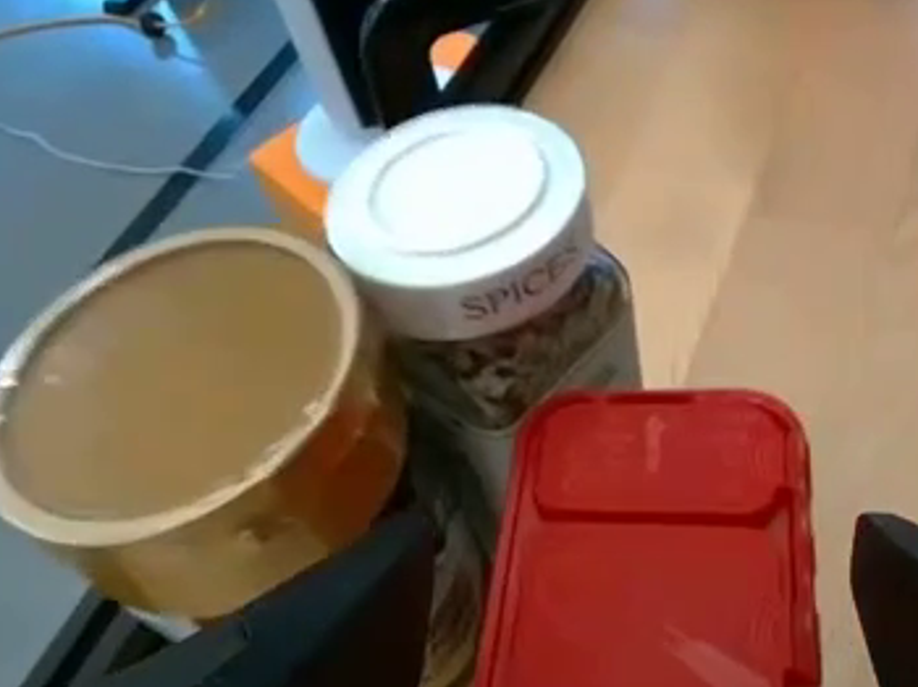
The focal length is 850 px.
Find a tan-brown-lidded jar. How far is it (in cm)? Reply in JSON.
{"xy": [190, 412], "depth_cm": 12.0}
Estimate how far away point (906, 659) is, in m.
0.093
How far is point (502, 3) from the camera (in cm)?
33.2
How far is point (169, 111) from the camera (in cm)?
200.2
